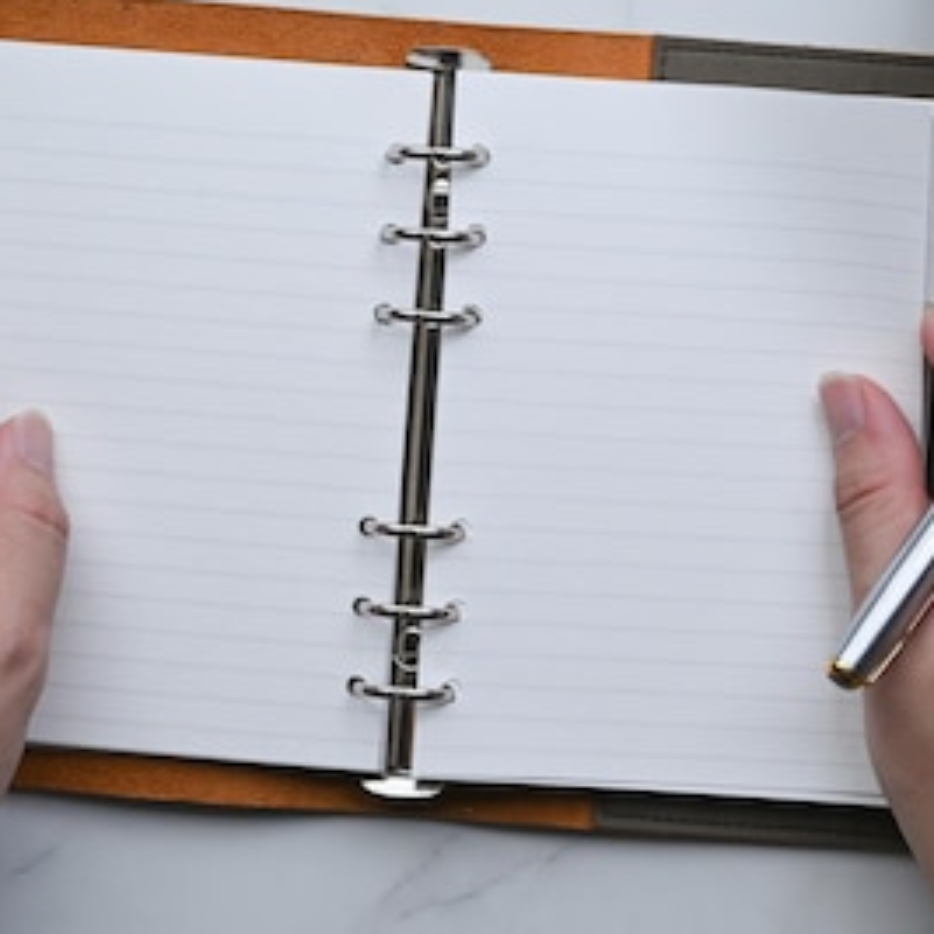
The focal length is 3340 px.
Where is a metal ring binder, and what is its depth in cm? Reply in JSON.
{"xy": [421, 428], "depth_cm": 79.2}
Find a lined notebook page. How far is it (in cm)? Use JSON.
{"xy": [180, 379], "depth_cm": 79.4}
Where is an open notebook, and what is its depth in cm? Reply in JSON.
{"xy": [428, 404], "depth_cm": 79.1}
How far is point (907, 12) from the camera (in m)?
0.81
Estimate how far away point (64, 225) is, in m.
0.80
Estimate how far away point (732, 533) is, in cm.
79.3
